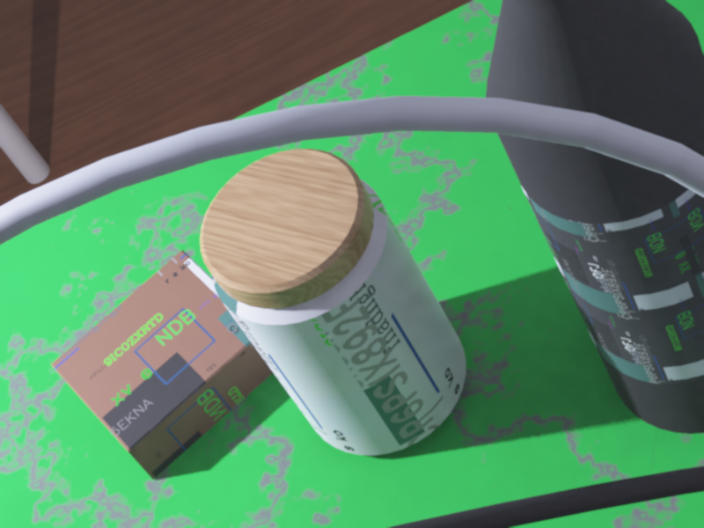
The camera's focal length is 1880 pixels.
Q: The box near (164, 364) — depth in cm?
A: 85.2
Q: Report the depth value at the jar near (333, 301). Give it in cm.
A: 72.7
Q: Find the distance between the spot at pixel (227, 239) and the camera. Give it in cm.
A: 73.9
